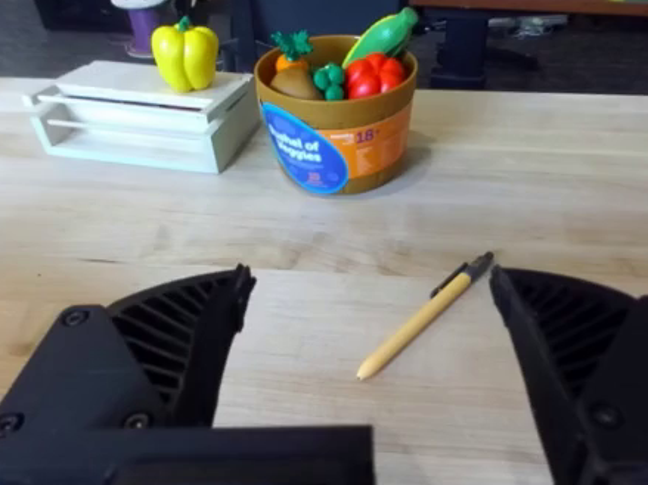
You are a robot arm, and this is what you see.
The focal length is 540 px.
(1) How big is the depth gap between the toy vegetable bucket seen at column 337, row 109 and the spot at pixel column 405, row 451 in cm?
Solution: 10.8
(2) How big is the depth gap between the spot at pixel column 433, row 108 and the spot at pixel column 452, row 282 in cm?
Solution: 21.3
(3) How big is the depth gap between the spot at pixel column 65, row 294 and the spot at pixel column 245, row 381 in cm?
Solution: 7.0
(4) Which is closer: the spot at pixel column 304, row 152, the spot at pixel column 98, row 15?
Solution: spot at pixel column 304, row 152
(5) Could you work out the distance between the spot at pixel column 433, row 108 and the spot at pixel column 65, row 294 in cm?
Solution: 40.4
